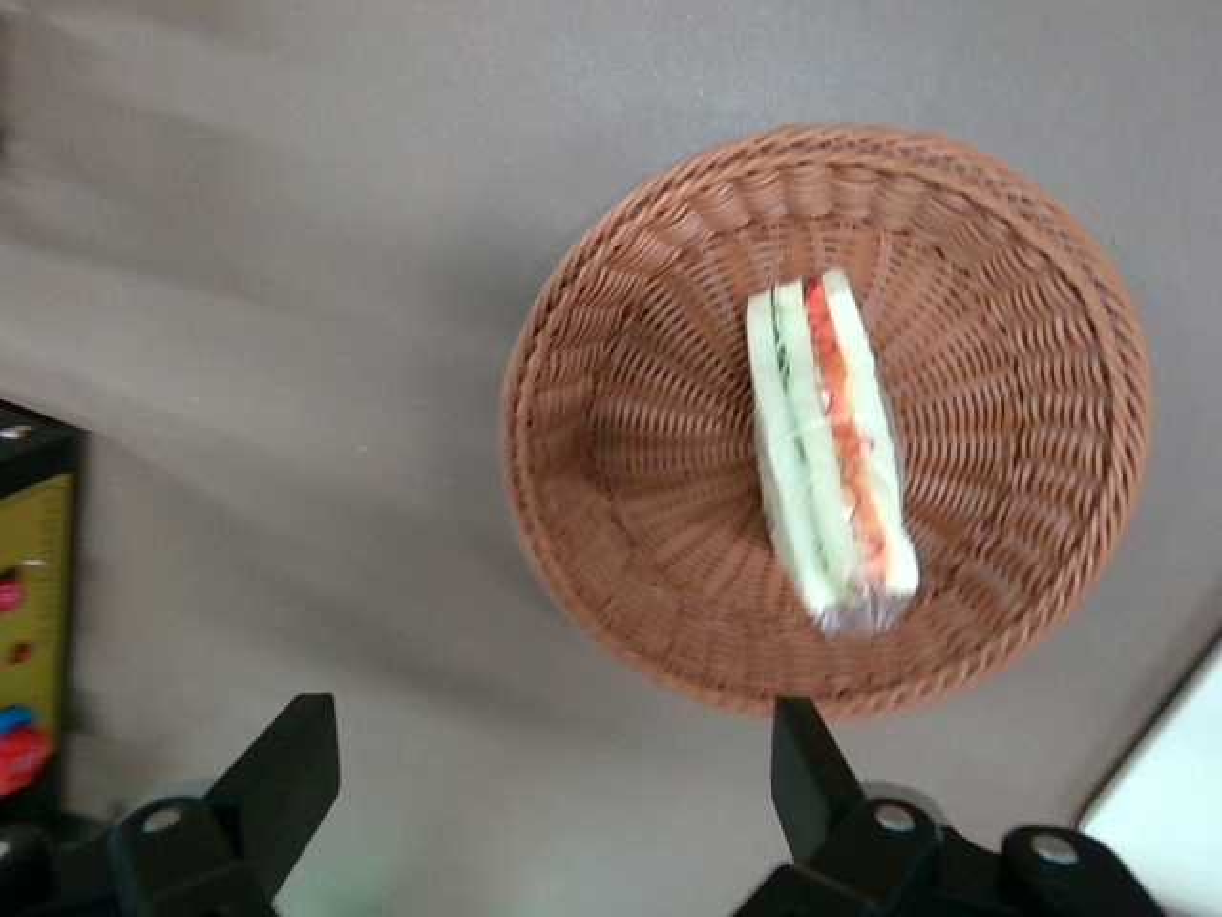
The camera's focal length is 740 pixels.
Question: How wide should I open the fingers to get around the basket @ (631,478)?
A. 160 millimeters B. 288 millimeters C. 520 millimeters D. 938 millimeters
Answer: B

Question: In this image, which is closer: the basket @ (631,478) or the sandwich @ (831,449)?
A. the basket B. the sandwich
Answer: B

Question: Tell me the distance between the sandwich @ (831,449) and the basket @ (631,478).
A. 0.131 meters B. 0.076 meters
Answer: A

